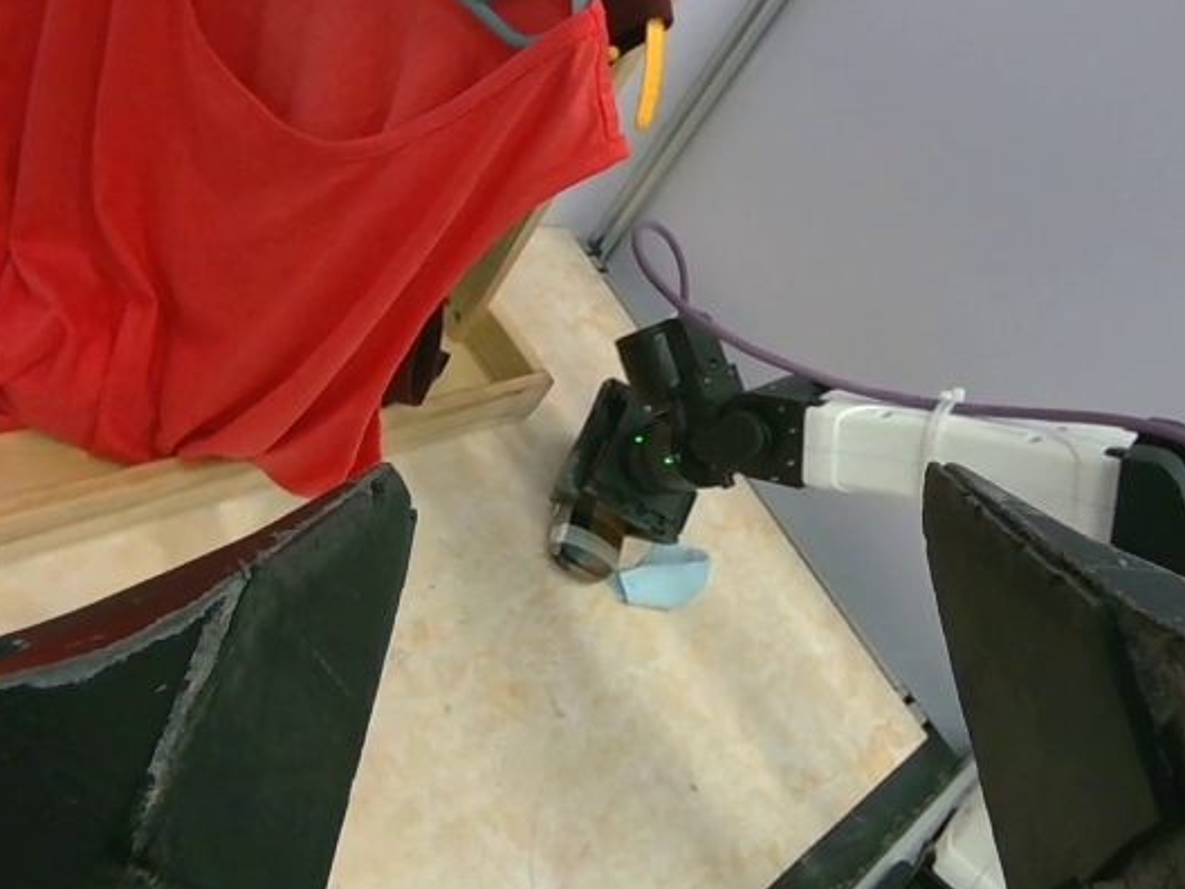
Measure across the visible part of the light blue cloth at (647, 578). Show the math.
Real span ~ 8.7 cm
Endpoints: (611, 578), (708, 578)
Span in pixels = 708 - 611 = 97 px
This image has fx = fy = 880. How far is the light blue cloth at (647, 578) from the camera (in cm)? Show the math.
Distance = focal length * real span / span in pixels = 880 * 8.7 / 97 = 78.9 cm
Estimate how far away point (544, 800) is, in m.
0.592
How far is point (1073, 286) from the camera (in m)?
0.785
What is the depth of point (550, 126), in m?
0.377
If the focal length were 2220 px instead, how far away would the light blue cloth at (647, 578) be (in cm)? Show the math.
Distance = focal length * real span / span in pixels = 2220 * 8.7 / 97 = 199.1 cm
